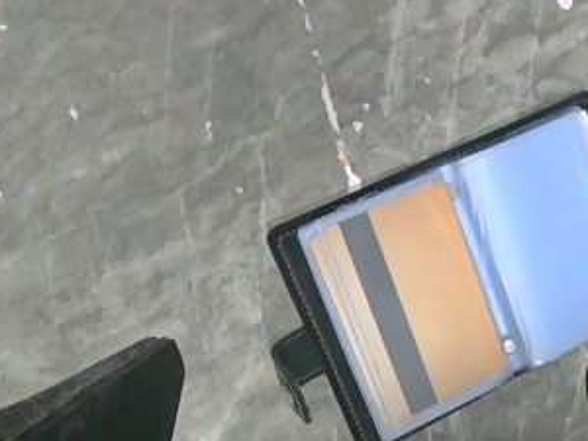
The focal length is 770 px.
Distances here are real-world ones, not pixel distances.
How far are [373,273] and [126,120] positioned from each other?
10.9 centimetres

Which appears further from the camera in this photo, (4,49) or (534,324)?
(534,324)

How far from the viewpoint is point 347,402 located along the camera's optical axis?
0.31m

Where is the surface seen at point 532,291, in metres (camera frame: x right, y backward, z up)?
(0.102, -0.319, -0.030)

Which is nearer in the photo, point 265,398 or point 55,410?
point 55,410

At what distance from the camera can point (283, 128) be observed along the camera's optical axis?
0.31 metres

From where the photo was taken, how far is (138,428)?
133mm

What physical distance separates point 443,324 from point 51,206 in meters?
0.16

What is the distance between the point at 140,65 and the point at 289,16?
0.06 m

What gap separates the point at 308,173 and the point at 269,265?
0.130 ft

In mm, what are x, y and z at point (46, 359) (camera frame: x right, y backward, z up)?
(-88, -292, -51)

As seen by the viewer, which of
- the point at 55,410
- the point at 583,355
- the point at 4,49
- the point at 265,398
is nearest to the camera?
the point at 55,410

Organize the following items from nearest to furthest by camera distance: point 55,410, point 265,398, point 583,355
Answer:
point 55,410 < point 265,398 < point 583,355

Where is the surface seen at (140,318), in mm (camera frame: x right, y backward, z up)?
(-56, -298, -37)

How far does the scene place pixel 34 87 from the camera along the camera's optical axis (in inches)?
11.37

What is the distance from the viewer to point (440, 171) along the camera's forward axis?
1.025 ft

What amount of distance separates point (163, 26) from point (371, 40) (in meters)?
0.08

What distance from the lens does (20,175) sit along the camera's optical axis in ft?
0.95

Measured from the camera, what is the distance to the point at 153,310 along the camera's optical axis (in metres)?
0.30

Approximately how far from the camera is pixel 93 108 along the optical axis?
293 mm

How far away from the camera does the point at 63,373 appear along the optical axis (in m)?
0.29

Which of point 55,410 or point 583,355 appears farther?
point 583,355
